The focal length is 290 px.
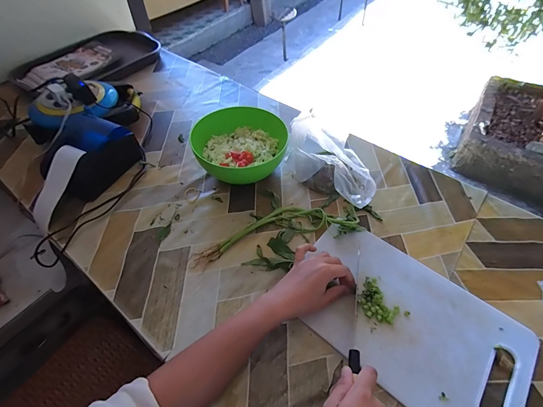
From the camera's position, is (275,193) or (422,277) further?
(275,193)

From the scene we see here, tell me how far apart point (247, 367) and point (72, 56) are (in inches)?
40.81

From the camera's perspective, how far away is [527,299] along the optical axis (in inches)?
17.88

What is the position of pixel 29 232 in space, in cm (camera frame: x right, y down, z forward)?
(-59.4, 7.1, 72.1)

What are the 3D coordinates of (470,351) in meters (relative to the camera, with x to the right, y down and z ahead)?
(0.271, 0.202, 0.400)

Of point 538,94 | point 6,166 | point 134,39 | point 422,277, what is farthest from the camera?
point 538,94

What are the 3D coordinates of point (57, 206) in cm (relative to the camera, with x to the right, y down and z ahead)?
(-39.1, 0.5, 53.7)

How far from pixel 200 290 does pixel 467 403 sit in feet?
1.260

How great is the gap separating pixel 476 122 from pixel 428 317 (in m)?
1.962

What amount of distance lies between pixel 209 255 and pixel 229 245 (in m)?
0.038

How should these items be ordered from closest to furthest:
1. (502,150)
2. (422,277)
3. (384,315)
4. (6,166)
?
(384,315), (422,277), (6,166), (502,150)

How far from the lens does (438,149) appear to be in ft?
6.937

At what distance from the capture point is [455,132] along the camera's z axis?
223.7 centimetres

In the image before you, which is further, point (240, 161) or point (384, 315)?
point (240, 161)

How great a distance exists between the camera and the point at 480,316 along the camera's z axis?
43.0 cm

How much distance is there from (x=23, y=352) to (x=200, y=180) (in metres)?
0.579

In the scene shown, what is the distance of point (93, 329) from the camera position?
0.694 m

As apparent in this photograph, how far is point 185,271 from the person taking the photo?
48.0cm

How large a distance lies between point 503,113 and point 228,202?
2.270 m

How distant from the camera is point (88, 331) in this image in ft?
2.273

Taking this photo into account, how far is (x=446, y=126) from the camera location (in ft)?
7.576

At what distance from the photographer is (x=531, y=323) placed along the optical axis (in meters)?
0.432

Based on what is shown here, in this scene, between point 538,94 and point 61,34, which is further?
point 538,94
